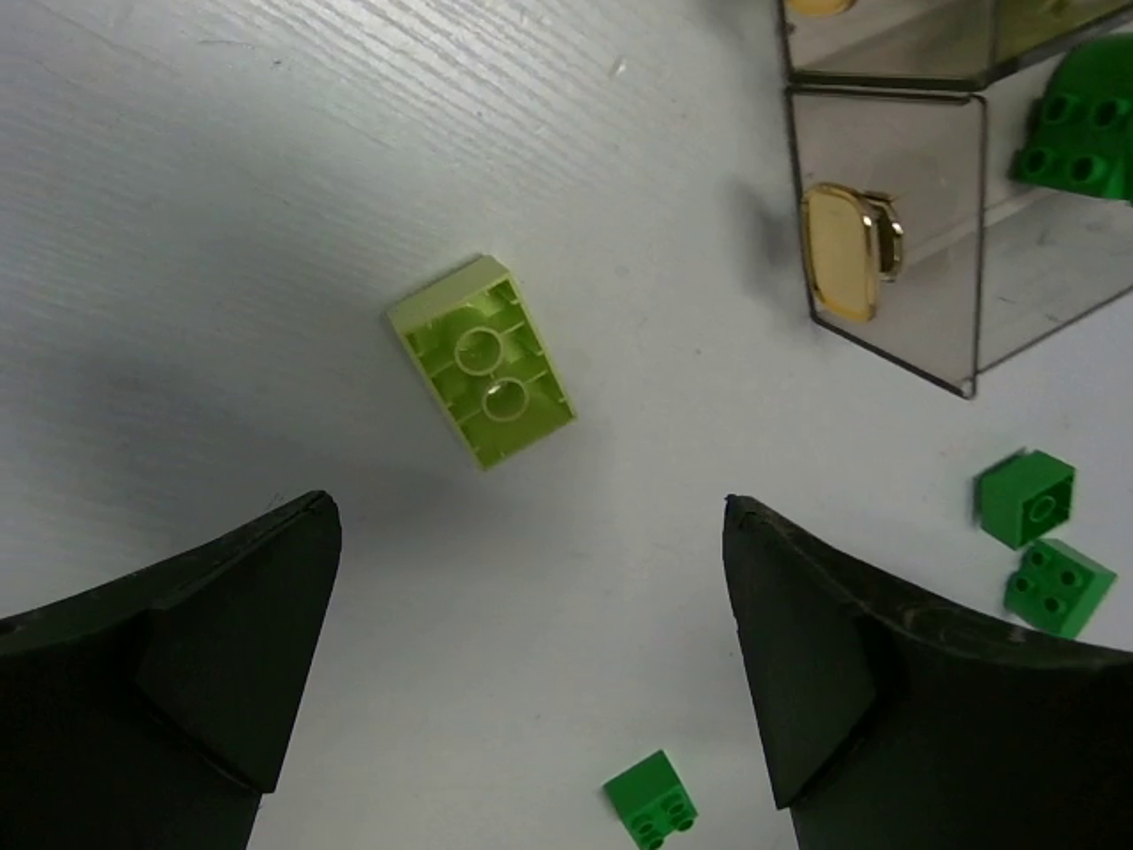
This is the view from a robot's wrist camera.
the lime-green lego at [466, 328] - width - 3 centimeters
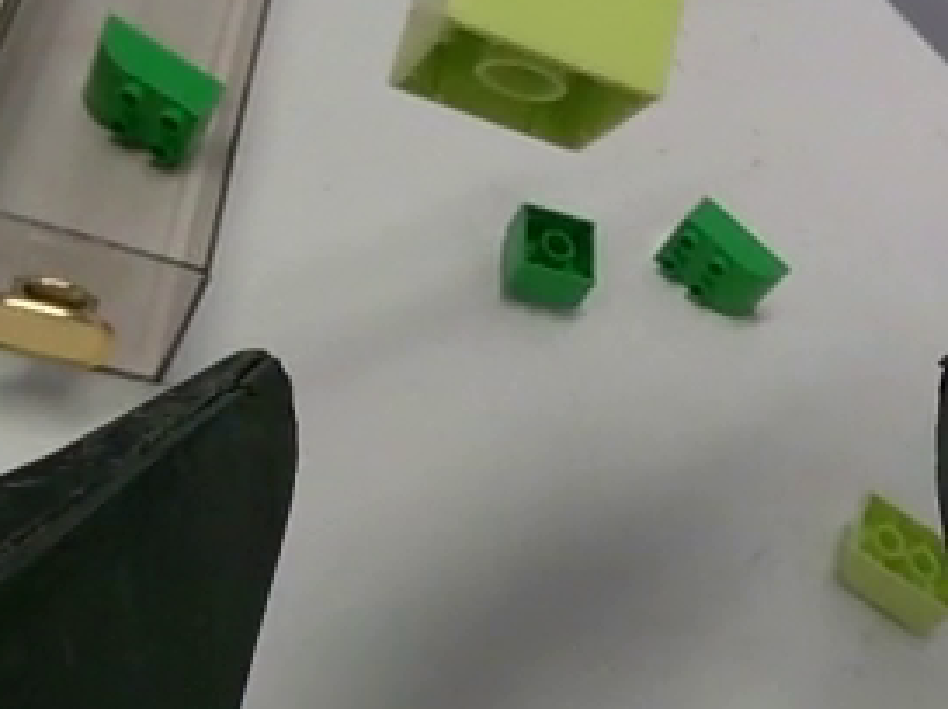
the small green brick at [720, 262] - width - 5 centimeters
